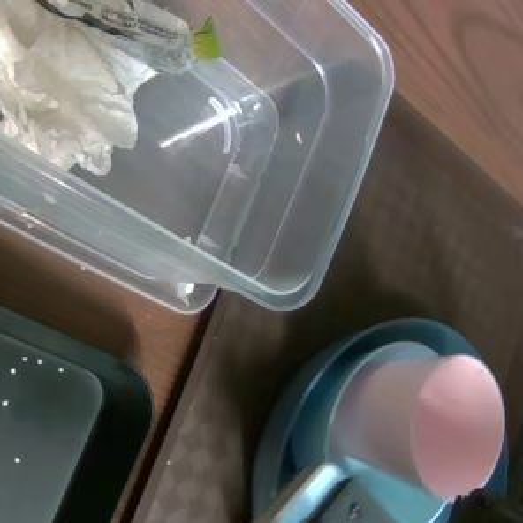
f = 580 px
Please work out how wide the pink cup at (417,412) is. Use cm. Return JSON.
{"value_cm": 9}
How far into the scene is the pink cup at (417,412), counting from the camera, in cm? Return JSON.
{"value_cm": 28}
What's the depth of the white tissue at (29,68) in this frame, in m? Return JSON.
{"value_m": 0.24}
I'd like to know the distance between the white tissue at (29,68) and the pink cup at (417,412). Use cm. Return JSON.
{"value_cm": 24}
